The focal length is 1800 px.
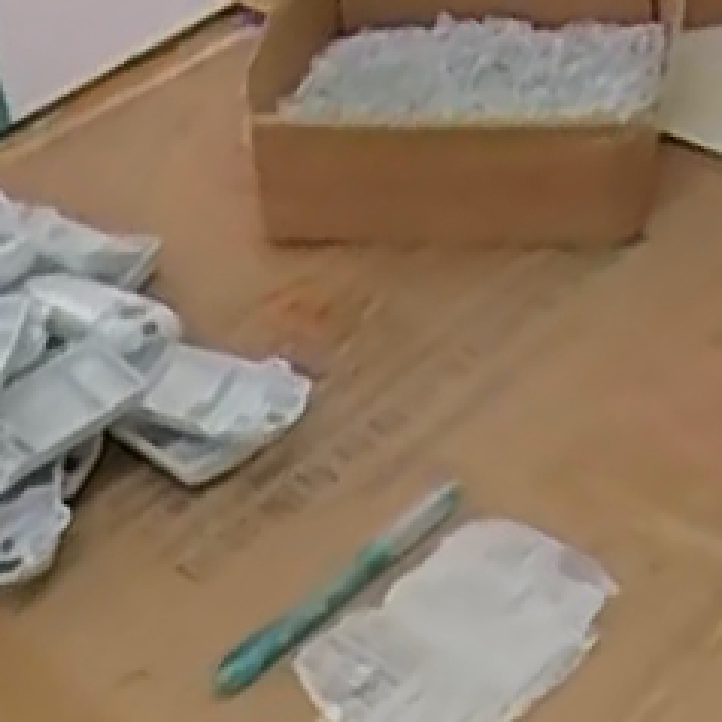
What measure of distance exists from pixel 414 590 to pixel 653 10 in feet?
1.267

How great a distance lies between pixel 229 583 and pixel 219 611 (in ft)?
0.045

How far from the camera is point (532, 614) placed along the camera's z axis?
67.4 cm

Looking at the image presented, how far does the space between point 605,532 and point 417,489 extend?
81mm

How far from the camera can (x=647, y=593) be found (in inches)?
26.50

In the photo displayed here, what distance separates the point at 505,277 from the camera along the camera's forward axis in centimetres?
80.1

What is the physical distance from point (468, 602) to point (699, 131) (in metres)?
0.318

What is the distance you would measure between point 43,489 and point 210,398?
78 mm

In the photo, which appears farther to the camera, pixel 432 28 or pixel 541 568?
pixel 432 28

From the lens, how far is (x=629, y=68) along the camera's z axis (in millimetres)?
929

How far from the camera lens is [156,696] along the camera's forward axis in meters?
0.673

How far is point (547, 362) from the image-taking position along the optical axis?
777mm

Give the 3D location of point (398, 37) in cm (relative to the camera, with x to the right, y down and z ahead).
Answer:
(2.0, -17.2, 95.3)

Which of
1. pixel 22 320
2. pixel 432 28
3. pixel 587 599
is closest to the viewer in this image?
pixel 587 599

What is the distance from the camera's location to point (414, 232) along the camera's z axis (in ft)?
2.819

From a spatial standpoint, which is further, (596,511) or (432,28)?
(432,28)

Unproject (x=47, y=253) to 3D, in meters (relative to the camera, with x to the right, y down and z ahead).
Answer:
(-0.144, -0.050, 0.843)

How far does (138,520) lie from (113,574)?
0.099 feet

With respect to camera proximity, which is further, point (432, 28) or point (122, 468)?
point (432, 28)

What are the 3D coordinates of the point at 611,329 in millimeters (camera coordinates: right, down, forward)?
(111, -14, 795)

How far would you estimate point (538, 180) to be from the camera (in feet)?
2.722

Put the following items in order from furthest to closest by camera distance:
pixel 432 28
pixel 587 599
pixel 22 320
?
1. pixel 432 28
2. pixel 22 320
3. pixel 587 599

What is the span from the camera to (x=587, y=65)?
36.60 inches
